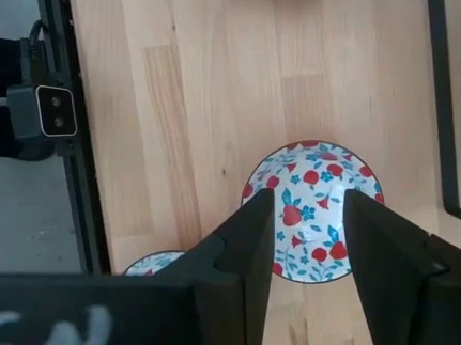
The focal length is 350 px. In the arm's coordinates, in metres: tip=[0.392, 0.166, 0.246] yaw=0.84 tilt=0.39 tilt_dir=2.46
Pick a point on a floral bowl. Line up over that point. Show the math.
Floral bowl: at (312, 169)
Spot straight below the gripper: (294, 179)
Gap right in the picture ≈ 0.017 m
Gap up in the picture ≈ 0.010 m
Picture right, in the arm's axes = (cos(yaw), sin(yaw)) = (cos(0.84), sin(0.84)) = (0.667, 0.745)
Picture up, in the arm's axes = (-sin(yaw), cos(yaw)) = (-0.745, 0.667)
Move = gap right × picture right + gap up × picture up = 0.017 × (0.667, 0.745) + 0.010 × (-0.745, 0.667) = (0.004, 0.019) m
New position = tip + move = (0.392, 0.166) + (0.004, 0.019) = (0.396, 0.185) m
Distance to move = √(0.004² + 0.019²) = 0.019 m
Lined up to begin with (within 0.02 m)? 0.019 < 0.02, so yes
